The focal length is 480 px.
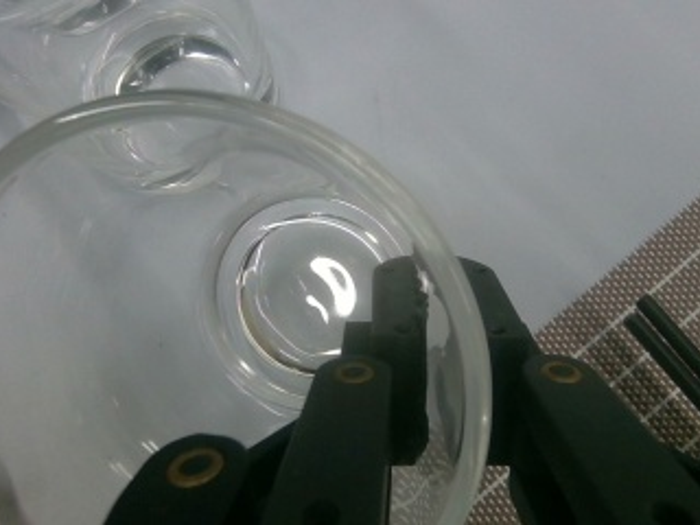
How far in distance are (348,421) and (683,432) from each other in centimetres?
12.1

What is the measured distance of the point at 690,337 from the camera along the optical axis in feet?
0.442

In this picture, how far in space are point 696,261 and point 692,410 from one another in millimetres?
45

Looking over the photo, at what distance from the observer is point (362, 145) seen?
16.1cm

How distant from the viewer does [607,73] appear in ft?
0.512

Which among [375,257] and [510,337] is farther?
[375,257]

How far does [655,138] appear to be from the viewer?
14.9 centimetres

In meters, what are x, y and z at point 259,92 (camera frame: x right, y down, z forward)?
(-0.031, -0.059, 0.167)

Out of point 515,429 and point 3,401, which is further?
point 3,401

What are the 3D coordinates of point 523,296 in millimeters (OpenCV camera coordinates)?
(54, 11, 144)

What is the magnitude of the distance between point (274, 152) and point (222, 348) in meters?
0.062

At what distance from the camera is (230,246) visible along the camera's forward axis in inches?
6.07

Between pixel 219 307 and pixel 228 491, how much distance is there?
0.099 m

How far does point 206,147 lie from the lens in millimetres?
155

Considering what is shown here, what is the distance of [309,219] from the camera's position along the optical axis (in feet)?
0.487

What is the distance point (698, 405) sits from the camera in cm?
12.9

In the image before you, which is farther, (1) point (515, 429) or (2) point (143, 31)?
(2) point (143, 31)

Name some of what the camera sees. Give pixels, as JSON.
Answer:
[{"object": "glass", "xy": [138, 329]}]
